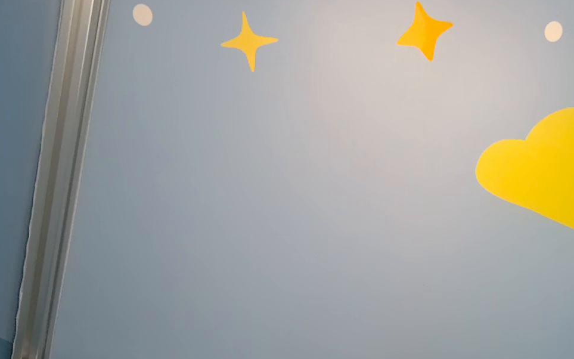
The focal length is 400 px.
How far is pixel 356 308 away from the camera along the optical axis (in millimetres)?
519

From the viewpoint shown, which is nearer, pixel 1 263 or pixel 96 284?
pixel 1 263

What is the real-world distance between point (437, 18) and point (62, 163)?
0.457m

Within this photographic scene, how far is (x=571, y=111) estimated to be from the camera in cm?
50.1

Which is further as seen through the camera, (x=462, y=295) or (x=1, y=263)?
(x=462, y=295)

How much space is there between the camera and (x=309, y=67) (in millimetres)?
504

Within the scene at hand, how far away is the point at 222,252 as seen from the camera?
20.34 inches

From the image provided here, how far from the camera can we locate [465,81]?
50.3cm

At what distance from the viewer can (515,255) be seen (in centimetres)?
51.1

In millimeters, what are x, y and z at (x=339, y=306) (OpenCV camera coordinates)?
(71, 162, 519)

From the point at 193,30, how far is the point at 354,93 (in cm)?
19.2

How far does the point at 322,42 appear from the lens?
1.652 ft

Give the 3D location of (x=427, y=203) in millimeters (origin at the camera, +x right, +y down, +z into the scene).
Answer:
(182, 31, 510)

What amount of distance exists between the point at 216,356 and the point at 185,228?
16.8 cm

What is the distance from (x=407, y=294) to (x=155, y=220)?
13.36 inches

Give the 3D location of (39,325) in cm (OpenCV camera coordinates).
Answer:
(-31.3, 17.5, 51.1)

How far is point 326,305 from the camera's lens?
519mm

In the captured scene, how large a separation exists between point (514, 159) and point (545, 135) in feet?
0.149

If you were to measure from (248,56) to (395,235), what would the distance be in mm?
267

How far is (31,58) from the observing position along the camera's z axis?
0.469m
